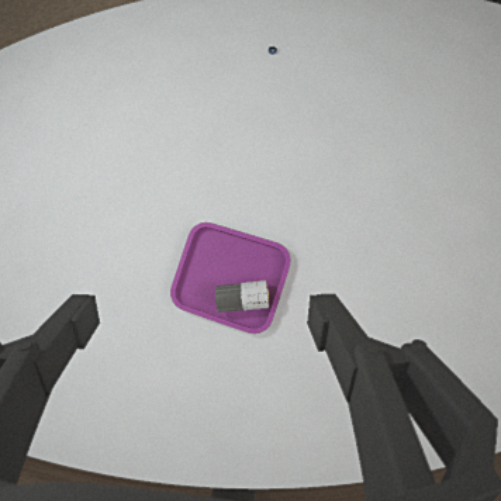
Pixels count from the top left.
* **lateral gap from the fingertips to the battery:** Right: 27 mm
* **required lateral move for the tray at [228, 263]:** Right
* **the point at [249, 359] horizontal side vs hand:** Right
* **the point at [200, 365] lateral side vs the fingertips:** Left
